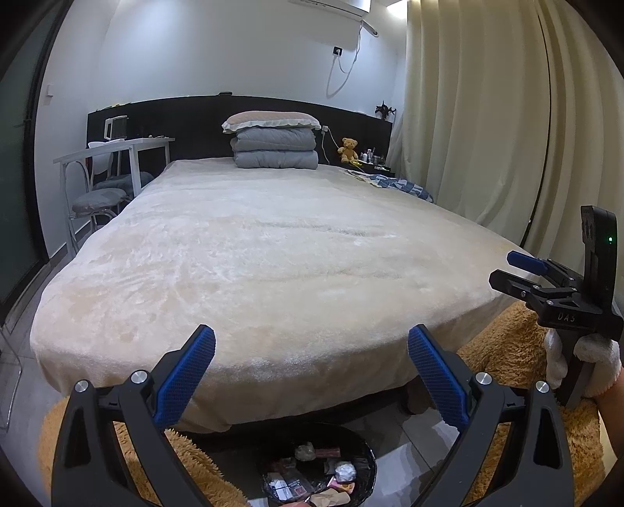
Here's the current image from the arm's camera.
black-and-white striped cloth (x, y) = No black-and-white striped cloth in this image
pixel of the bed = <273, 250>
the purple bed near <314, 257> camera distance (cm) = No purple bed visible
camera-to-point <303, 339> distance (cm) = 28.4
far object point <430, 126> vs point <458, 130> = point <430, 126>
